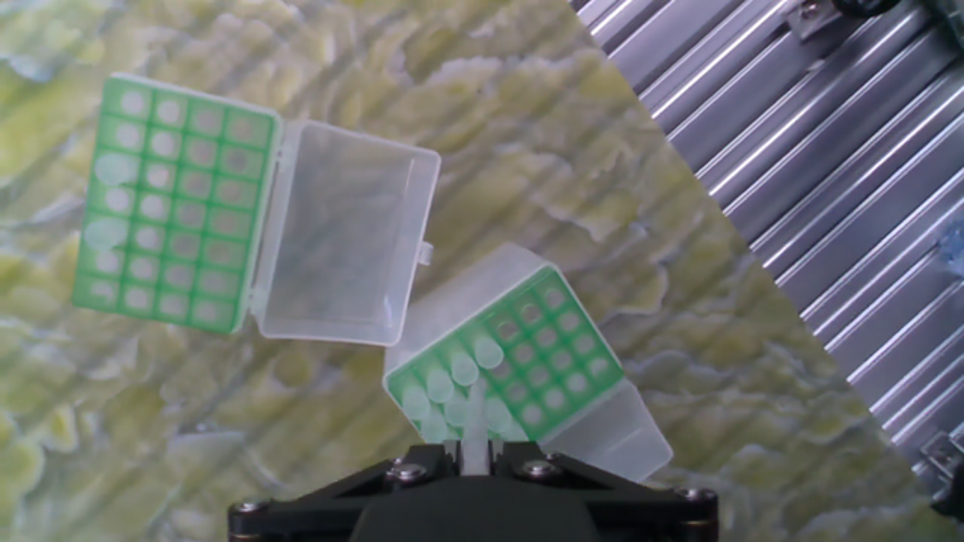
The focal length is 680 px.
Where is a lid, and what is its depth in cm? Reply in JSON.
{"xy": [342, 247], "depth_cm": 51.0}
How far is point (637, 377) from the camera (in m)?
0.57
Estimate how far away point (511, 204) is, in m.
0.53
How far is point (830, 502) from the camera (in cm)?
62.7
